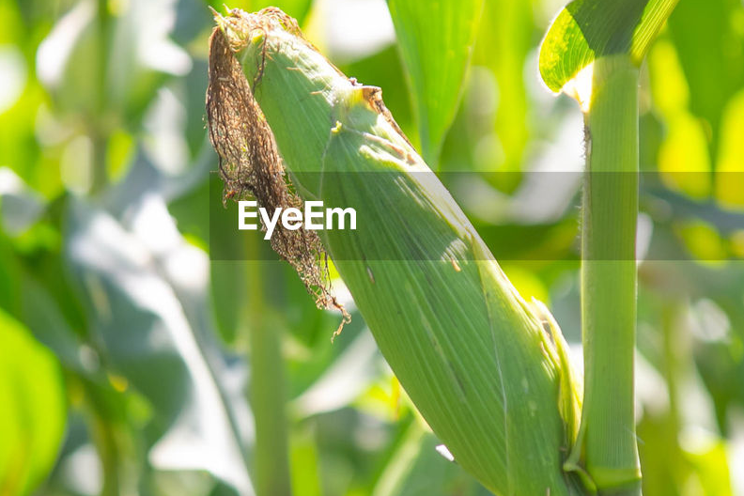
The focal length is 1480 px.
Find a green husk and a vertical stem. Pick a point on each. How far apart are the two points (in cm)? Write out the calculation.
Green husk: pixel (415, 283), depth ~ 56.9 cm
Vertical stem: pixel (612, 269), depth ~ 56.3 cm
Difference in the image plane ~ 7.5 cm
Depth difference = 56.9 - 56.3 = 0.6 cm
Total distance = sqrt(difference in the image plane**2 + depth difference**2) = sqrt(7.5**2 + 0.6**2) = 7.5 cm
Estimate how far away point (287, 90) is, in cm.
57.5
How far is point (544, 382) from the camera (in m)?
0.56
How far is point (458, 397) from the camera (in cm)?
56.4
